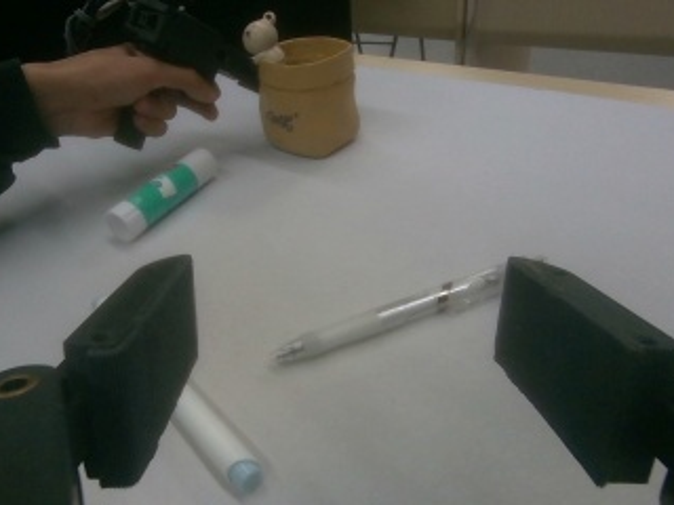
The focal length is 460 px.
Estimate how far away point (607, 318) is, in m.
0.074
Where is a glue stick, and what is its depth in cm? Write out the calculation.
Location: (161, 194)
Edges: (152, 180), (172, 207)
Size in pixels = √((172 − 152)² + (207 − 180)²) = 34 px
Real size ≈ 2.4 cm
Depth = focal length × real size / size in pixels = 460 × 2.4 / 34 = 32.5 cm
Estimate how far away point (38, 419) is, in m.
0.056
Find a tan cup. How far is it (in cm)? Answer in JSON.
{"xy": [306, 89], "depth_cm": 35.3}
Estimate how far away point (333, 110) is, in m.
0.367
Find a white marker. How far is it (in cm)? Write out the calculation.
Location: (199, 421)
Edges: (199, 456), (229, 430)
Size in pixels = √((229 − 199)² + (456 − 430)²) = 40 px
Real size ≈ 1.6 cm
Depth = focal length × real size / size in pixels = 460 × 1.6 / 40 = 18.4 cm
